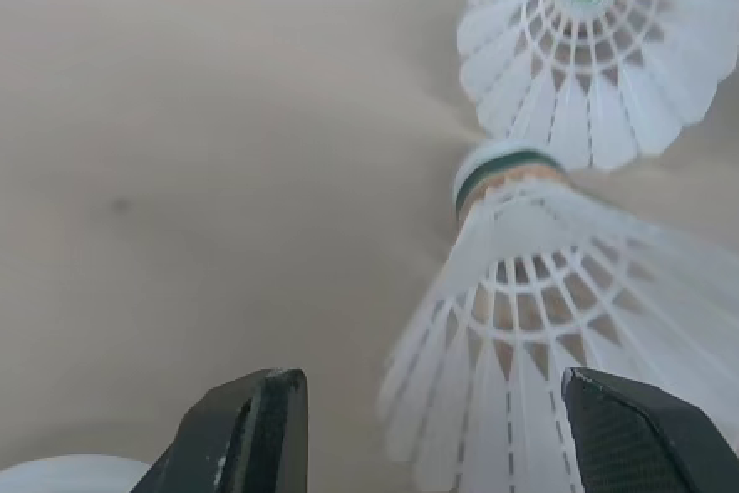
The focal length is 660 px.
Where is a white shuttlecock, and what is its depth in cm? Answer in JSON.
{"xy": [600, 29], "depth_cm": 16.8}
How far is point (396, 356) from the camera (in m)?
0.134
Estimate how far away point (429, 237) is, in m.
0.151
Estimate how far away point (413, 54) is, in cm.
18.6
